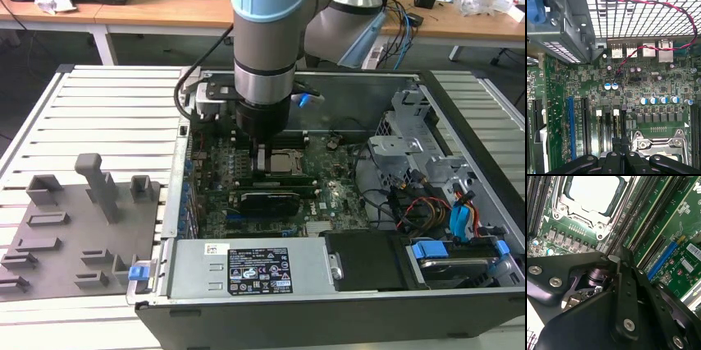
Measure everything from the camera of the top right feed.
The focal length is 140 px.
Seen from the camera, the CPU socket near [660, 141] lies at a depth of 0.19 m.
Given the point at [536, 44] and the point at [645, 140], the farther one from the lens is the point at [645, 140].
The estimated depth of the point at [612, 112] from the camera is 0.18 m.
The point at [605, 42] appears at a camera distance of 0.16 m.
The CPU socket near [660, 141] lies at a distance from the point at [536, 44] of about 0.18 m.
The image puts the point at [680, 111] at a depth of 0.19 m.
